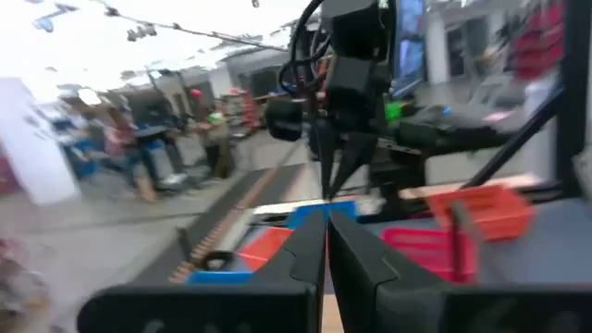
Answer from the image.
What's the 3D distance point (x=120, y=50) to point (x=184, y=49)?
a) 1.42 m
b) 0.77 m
b
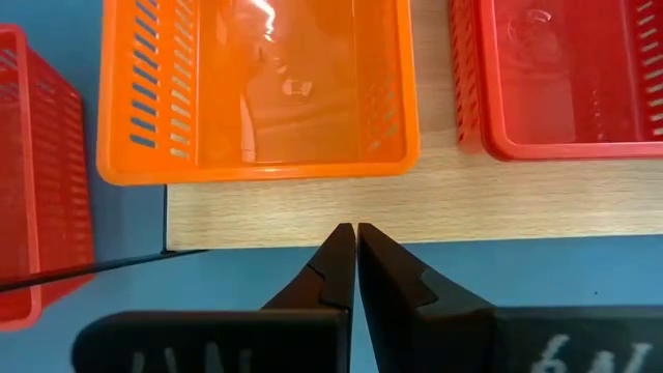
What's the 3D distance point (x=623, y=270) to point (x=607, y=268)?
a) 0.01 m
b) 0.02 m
a
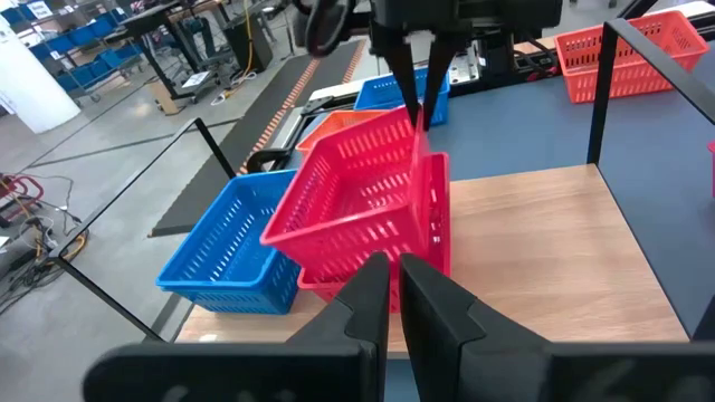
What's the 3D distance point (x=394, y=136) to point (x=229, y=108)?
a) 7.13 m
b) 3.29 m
b
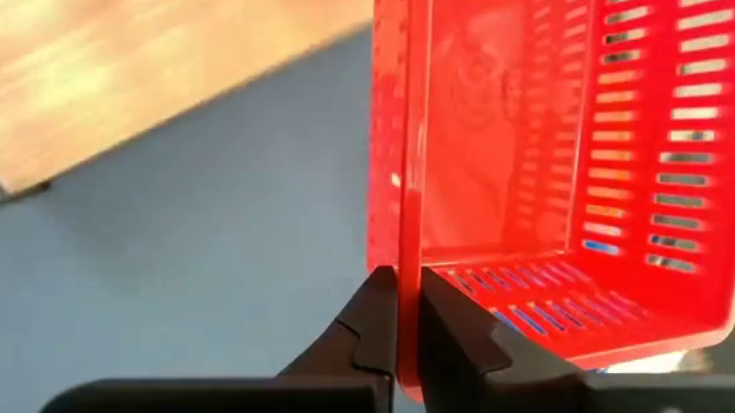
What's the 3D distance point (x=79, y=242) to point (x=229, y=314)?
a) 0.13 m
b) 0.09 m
b
